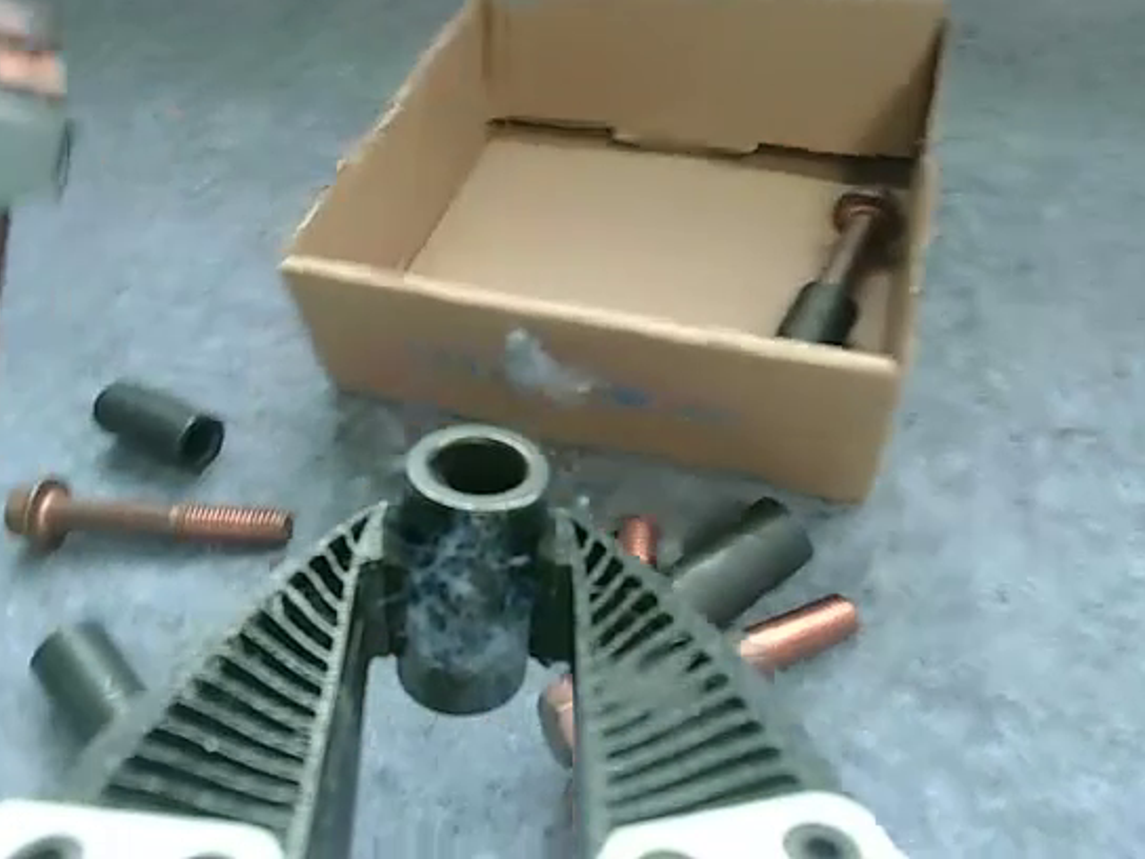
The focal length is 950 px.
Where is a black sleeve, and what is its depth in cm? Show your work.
Location: (464, 586)
Edge pixels: (459, 715), (472, 424)
Size in pixels = sqrt((472 - 459)^2 + (715 - 424)^2) = 291 px
Real size ≈ 3.5 cm
Depth = focal length * real size / size in pixels = 950 * 3.5 / 291 = 11.4 cm
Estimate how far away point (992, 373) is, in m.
0.26
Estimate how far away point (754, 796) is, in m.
0.08
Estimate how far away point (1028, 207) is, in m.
0.30
